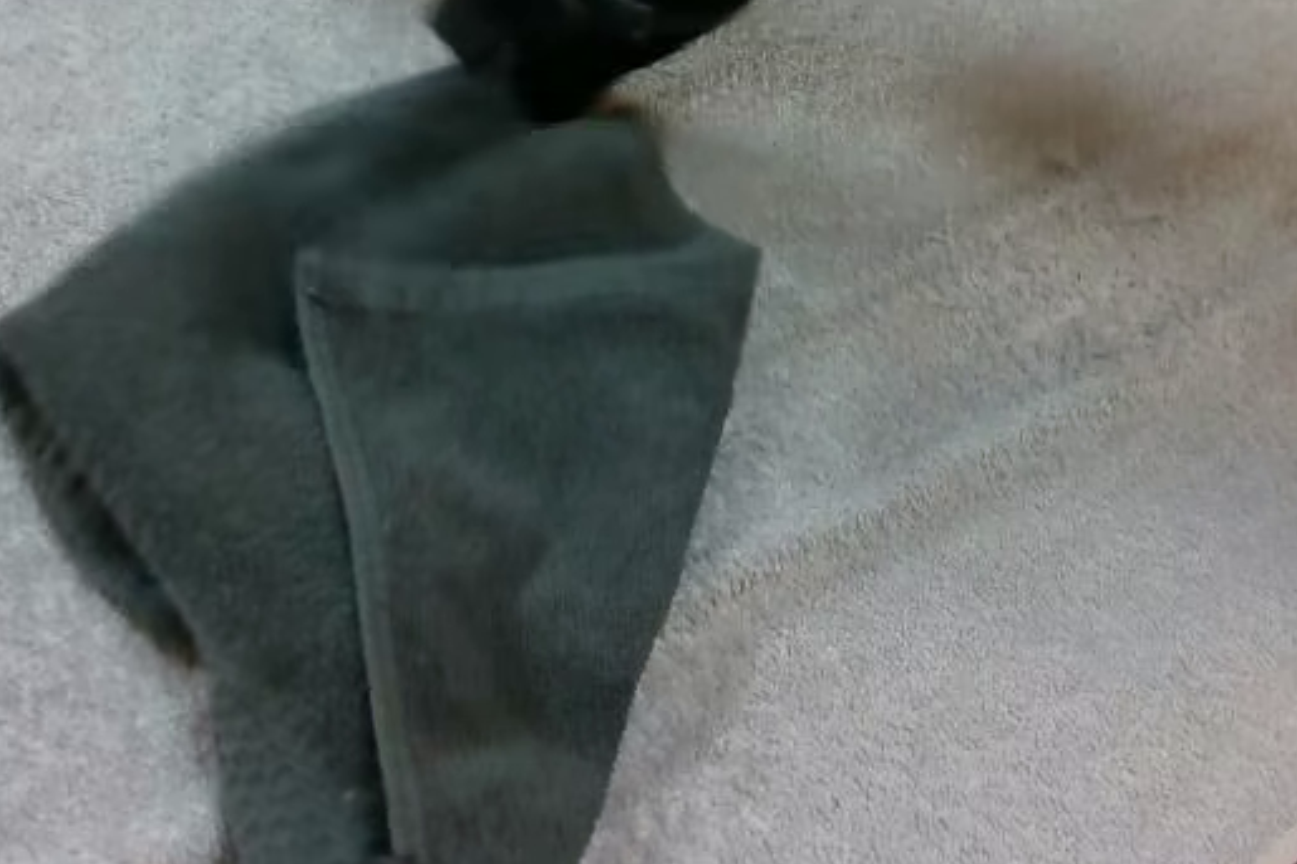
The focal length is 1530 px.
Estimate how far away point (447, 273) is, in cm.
43.7
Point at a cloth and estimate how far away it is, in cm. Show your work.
Pixel: (366, 416)
Edges: (174, 651), (736, 363)
Size in the image = sqrt((736 - 174)**2 + (651 - 363)**2) = 631 px
Real size ~ 17.2 cm
Distance from the camera = focal length * real size / size in the image = 1530 * 17.2 / 631 = 41.7 cm
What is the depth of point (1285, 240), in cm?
55.7
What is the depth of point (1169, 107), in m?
0.579
